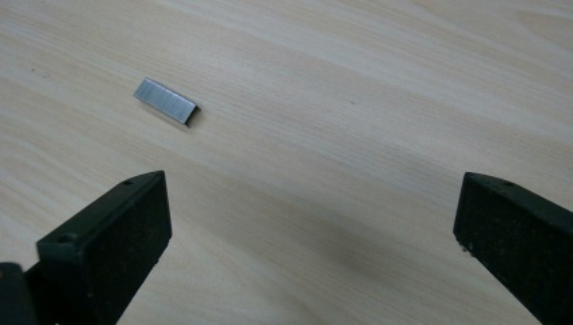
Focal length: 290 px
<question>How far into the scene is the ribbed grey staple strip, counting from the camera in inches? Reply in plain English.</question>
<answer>Roughly 6.3 inches.</answer>
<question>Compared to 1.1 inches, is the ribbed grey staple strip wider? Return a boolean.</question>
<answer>False</answer>
